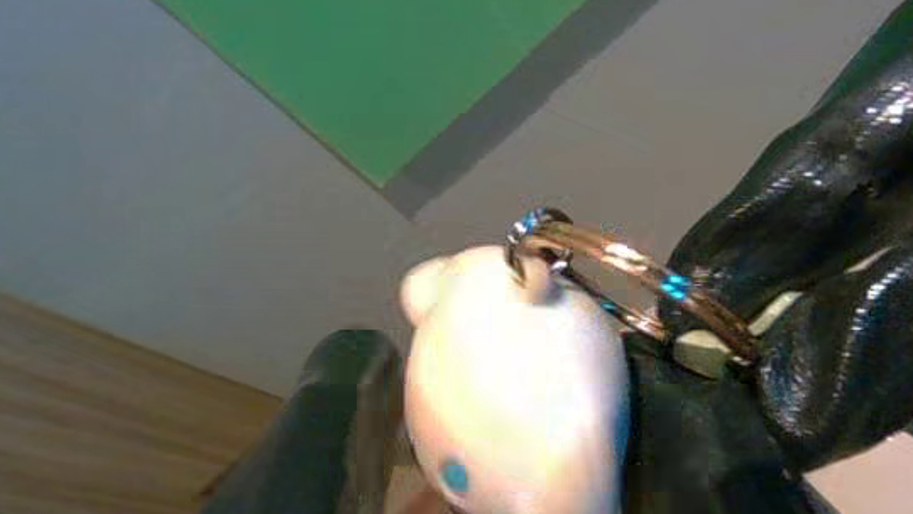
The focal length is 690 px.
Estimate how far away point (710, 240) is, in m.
0.09
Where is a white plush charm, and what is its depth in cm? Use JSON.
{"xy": [518, 382], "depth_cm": 7.6}
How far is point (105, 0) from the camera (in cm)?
46.6
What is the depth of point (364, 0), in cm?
50.6
